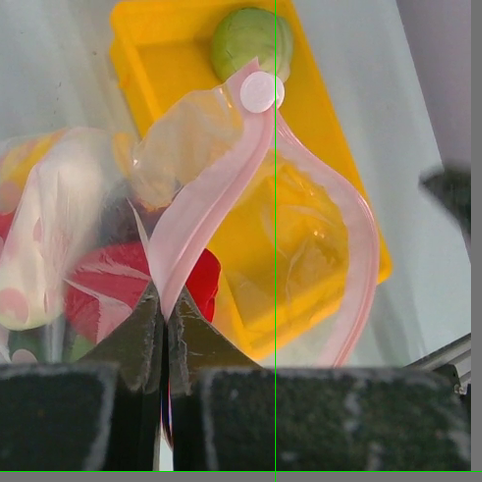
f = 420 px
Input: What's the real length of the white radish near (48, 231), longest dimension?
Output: 0.143 m
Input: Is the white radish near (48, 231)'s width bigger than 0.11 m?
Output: No
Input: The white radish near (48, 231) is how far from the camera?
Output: 0.264 m
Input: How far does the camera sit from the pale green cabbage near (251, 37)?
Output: 0.451 m
